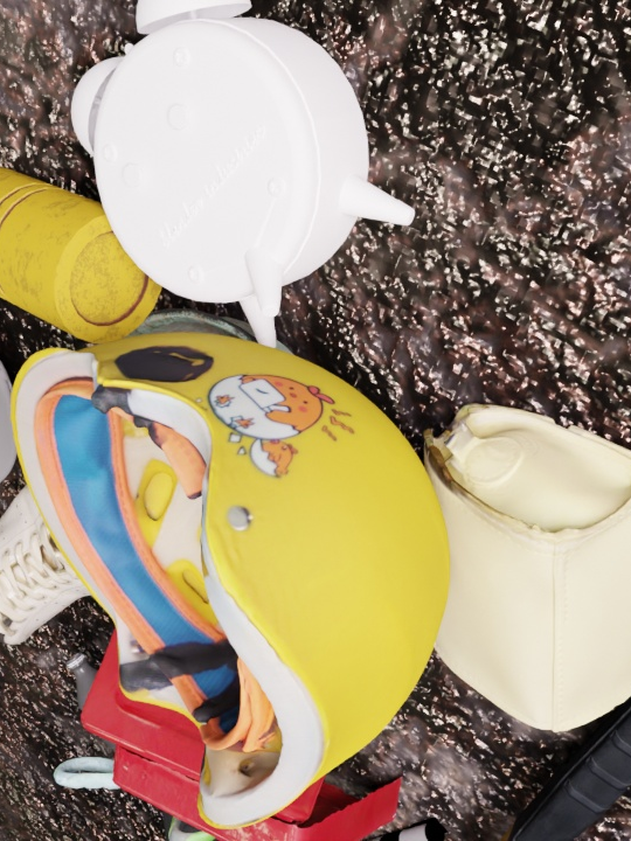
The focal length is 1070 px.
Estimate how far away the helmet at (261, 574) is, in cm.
50.2
